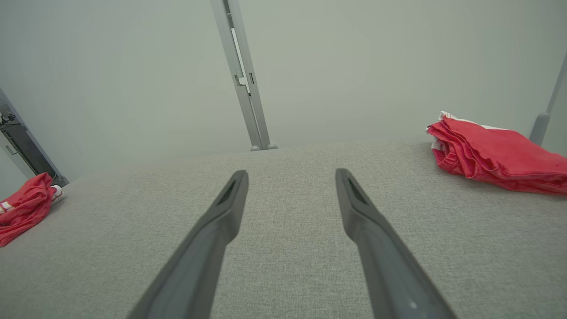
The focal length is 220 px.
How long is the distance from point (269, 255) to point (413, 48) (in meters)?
0.71

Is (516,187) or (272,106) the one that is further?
(272,106)

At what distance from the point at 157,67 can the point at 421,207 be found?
2.779ft

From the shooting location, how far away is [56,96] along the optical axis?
81.8 cm

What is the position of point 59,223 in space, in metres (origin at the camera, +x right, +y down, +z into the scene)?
(-0.397, 0.116, 0.370)

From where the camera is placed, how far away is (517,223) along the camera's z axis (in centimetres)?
21.5

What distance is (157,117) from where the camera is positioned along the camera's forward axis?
0.83 m

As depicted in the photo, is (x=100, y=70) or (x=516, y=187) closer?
(x=516, y=187)

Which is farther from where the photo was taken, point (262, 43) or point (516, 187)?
point (262, 43)

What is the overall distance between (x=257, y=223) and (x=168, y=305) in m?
0.23

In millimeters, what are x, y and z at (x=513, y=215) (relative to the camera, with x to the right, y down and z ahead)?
(247, 62, 224)

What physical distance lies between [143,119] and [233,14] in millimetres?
517

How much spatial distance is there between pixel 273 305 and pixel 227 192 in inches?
6.01

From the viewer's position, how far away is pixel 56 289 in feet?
0.82

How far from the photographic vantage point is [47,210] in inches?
16.09

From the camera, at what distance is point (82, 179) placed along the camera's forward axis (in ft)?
1.82

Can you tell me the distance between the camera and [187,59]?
71.8 cm

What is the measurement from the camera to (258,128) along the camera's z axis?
813mm

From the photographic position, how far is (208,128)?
829 mm

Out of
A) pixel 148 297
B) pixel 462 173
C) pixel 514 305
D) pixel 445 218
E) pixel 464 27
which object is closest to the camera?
pixel 148 297

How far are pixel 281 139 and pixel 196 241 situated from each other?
2.496 ft

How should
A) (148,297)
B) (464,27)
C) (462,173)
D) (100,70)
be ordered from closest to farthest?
(148,297)
(462,173)
(464,27)
(100,70)

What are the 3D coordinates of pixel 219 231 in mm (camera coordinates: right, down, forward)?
(-22, 26, 77)
